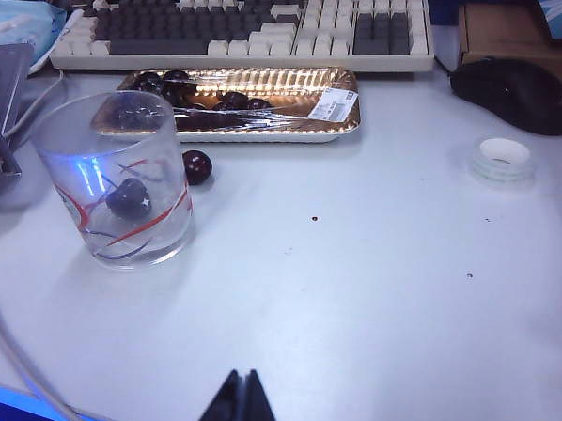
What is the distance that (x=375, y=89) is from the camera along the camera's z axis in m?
0.459

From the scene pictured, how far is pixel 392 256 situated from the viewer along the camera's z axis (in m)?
0.279

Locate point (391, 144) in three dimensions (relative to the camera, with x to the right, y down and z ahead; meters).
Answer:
(0.098, -0.059, 0.378)

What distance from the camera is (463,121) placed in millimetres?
402

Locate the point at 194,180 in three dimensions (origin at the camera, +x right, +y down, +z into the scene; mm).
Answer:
(-69, -24, 339)

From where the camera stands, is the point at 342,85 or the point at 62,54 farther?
the point at 62,54

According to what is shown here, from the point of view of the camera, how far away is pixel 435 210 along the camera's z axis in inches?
12.18

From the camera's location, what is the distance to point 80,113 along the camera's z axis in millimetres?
271

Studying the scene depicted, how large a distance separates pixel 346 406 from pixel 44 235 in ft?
0.783

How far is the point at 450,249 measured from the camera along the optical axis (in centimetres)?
28.0

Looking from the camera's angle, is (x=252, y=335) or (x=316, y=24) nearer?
(x=252, y=335)

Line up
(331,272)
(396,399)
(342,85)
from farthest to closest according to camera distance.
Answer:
(342,85)
(331,272)
(396,399)

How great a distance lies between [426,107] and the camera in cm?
42.6

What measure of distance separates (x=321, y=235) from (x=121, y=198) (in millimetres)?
132

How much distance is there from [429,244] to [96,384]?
21.4 centimetres

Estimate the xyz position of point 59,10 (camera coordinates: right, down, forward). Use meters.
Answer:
(-0.307, -0.277, 0.593)

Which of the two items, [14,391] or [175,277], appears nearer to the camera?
[14,391]

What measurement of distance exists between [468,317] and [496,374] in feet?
0.112

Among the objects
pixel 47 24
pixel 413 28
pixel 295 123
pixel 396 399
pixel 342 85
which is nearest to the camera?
pixel 396 399

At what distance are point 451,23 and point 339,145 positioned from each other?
0.352 m

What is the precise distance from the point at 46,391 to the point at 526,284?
272mm

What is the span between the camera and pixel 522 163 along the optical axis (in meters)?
0.323

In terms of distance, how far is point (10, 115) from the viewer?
1.331 feet
